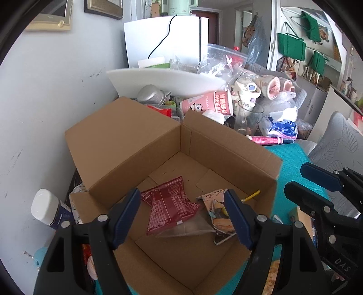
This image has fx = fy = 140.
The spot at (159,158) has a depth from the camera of 31 centimeters.
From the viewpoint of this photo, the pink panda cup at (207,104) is 42 centimeters away.
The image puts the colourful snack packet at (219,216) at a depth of 23 centimeters.
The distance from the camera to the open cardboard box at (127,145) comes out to 25 centimeters.
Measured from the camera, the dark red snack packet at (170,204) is 22 centimeters away.
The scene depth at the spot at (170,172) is 32 centimeters.
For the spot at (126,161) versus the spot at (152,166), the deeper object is the spot at (152,166).
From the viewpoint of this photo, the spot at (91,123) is 31 centimeters away.
